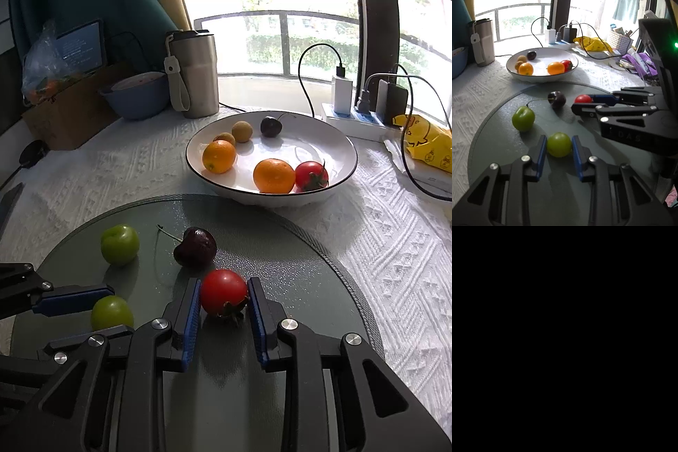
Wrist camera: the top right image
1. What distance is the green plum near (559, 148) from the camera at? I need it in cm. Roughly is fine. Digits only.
11
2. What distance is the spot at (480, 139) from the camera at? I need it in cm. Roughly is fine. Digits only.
12
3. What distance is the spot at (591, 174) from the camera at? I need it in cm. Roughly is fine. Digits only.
7
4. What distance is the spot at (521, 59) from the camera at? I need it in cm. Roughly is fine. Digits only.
23
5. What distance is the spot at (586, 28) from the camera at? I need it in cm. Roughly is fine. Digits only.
152
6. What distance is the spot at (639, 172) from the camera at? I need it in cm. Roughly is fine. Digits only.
12
